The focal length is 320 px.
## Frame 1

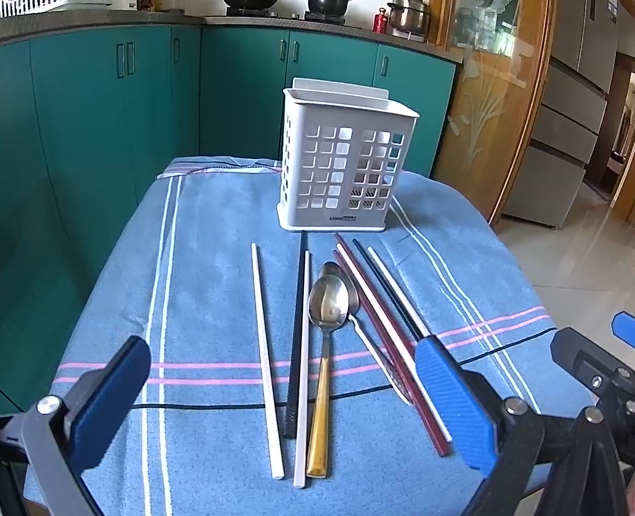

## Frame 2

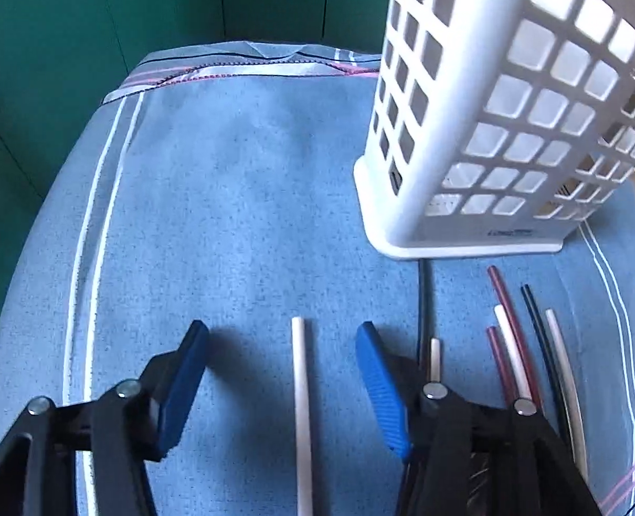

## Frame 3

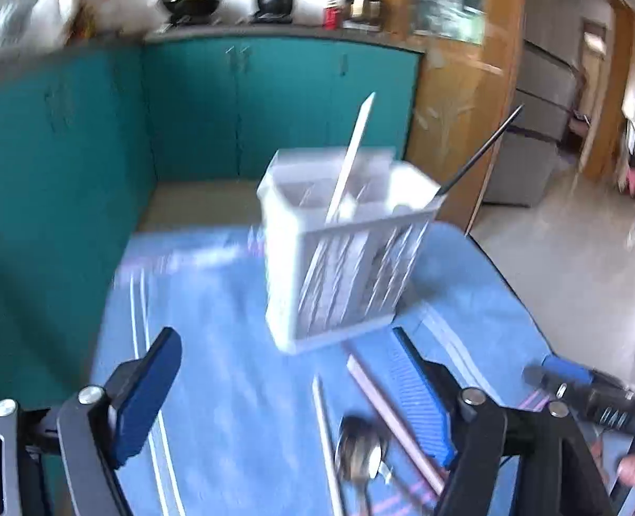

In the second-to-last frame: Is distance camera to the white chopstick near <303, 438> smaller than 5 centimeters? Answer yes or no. no
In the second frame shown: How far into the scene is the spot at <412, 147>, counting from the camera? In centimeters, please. 10.6 centimeters
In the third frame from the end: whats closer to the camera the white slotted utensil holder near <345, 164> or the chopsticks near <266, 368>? the chopsticks
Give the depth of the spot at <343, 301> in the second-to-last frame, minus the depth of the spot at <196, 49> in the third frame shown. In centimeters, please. -94.7 centimeters
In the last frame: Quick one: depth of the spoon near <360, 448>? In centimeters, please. 23.0 centimeters
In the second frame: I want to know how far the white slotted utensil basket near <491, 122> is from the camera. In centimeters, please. 8.0 centimeters
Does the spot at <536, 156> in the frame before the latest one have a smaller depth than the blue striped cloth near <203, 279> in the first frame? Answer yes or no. yes
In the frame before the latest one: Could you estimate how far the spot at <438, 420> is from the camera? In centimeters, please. 6.9 centimeters
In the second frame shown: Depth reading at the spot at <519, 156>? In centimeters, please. 9.3 centimeters
